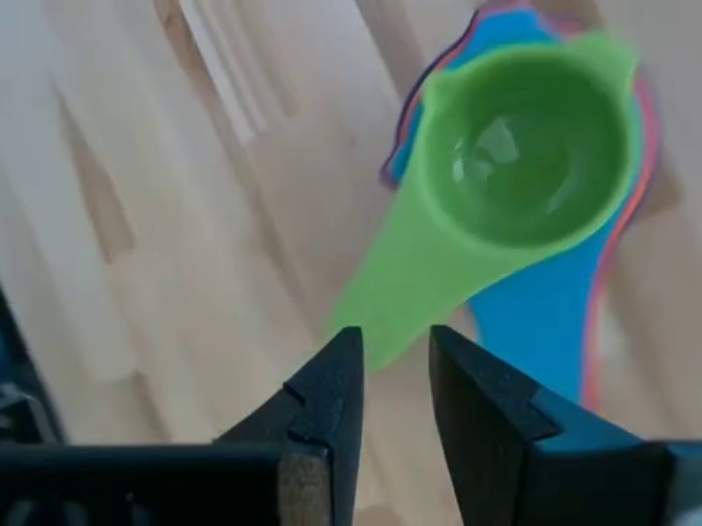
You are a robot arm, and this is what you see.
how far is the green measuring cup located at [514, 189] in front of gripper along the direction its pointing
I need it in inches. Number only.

2.7

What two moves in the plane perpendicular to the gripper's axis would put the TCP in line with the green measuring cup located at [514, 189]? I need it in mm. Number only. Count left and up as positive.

[-45, 22]

